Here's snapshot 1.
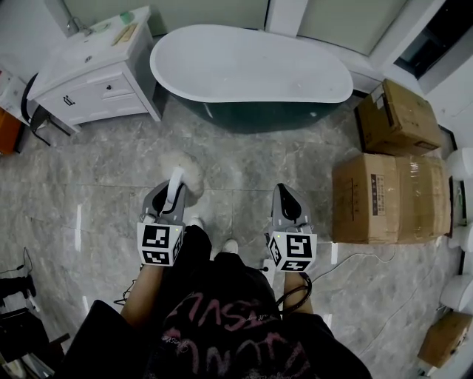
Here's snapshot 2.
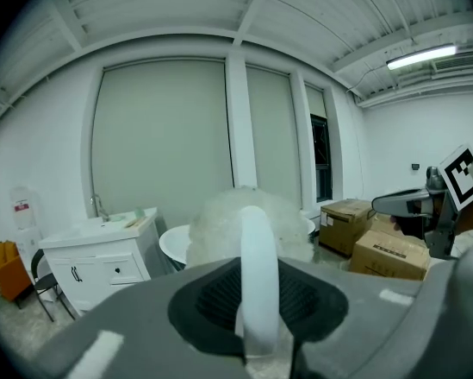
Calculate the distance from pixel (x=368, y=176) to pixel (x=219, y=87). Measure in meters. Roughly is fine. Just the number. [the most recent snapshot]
3.4

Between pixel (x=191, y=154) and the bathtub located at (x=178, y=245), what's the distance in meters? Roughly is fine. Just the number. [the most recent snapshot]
0.8

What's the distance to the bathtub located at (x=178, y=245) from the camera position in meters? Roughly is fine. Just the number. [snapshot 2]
0.9

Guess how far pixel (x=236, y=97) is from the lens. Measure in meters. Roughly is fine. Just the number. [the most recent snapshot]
1.2

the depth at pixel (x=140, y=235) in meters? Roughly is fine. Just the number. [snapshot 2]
0.7

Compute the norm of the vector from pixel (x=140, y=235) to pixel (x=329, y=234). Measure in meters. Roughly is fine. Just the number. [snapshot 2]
1.8

